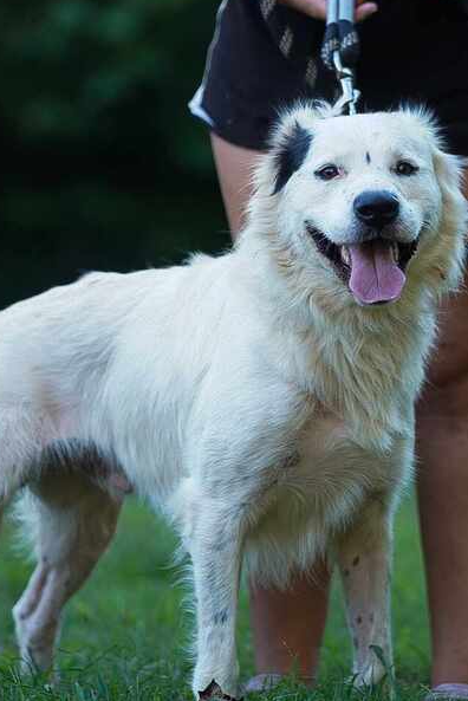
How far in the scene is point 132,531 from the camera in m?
9.83

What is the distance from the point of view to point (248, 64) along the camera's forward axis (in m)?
4.52

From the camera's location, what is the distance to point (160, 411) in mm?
4303

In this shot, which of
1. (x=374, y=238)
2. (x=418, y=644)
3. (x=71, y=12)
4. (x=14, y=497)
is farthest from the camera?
(x=71, y=12)

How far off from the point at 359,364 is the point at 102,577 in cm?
402

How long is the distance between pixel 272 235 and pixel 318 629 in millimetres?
1192

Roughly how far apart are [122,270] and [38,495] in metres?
13.2

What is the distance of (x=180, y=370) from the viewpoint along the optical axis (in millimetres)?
4232

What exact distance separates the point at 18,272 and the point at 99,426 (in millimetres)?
13919

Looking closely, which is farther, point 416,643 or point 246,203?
point 416,643

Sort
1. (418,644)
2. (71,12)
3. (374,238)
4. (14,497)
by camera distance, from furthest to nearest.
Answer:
(71,12)
(418,644)
(14,497)
(374,238)

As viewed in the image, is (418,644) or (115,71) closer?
(418,644)

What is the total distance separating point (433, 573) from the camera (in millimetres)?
4550

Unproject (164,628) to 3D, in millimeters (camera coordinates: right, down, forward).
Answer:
(-245, 981, 5881)

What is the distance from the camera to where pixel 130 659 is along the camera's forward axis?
4.85 meters

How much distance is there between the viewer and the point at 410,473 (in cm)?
419

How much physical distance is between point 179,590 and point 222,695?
10.9ft

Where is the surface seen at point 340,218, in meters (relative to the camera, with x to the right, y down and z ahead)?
(0.25, -0.31, 3.82)

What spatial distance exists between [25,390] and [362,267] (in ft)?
3.62

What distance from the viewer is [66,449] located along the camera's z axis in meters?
4.57

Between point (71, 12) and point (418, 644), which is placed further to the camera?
point (71, 12)

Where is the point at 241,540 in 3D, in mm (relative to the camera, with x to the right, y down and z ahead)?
(18, 462, 4043)

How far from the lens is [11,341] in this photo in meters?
4.55
